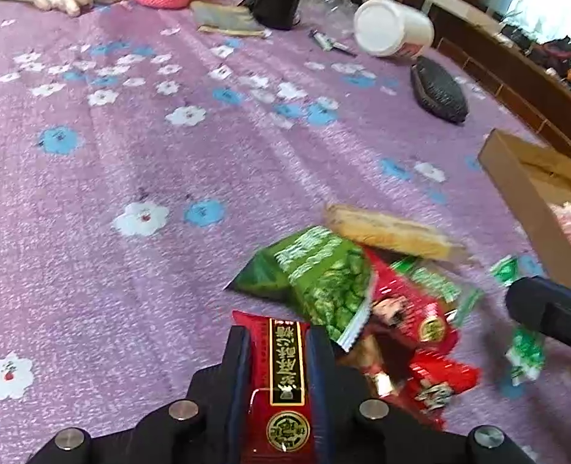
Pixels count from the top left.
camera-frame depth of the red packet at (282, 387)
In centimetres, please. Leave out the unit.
10.0
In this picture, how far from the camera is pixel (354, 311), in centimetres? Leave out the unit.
13.4
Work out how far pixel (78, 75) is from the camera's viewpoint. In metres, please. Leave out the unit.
0.244
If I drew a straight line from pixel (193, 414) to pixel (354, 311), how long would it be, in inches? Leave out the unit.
2.9
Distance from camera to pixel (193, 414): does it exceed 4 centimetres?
Yep.
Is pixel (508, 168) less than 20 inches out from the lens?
Yep.
